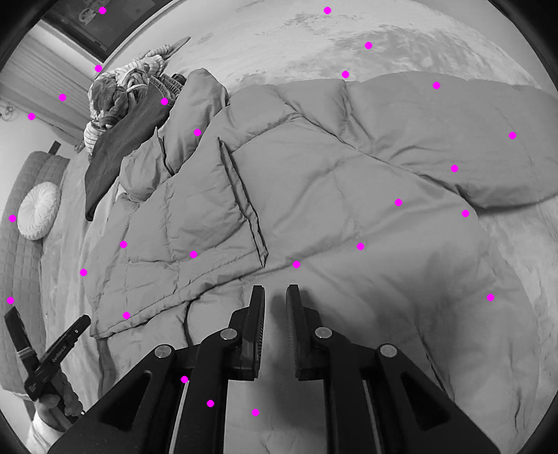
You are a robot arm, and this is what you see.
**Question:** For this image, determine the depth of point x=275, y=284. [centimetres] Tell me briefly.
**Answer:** Depth: 15.1 centimeters.

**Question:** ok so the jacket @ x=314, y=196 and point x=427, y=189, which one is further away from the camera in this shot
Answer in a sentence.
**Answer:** It would be the jacket @ x=314, y=196.

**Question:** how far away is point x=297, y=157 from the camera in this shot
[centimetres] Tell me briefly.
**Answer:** 16.7 centimeters.

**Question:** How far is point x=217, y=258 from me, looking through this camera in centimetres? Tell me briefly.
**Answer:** Maybe 18.9 centimeters.

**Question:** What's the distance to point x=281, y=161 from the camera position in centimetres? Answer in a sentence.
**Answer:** I'd estimate 17.3 centimeters.

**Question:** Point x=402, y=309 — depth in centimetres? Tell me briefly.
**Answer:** Estimated at 10.6 centimeters.

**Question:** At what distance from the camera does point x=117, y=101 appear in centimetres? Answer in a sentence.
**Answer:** It's about 44.0 centimeters away.

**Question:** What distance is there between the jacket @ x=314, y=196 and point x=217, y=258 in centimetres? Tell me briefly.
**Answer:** ~10.1 centimeters

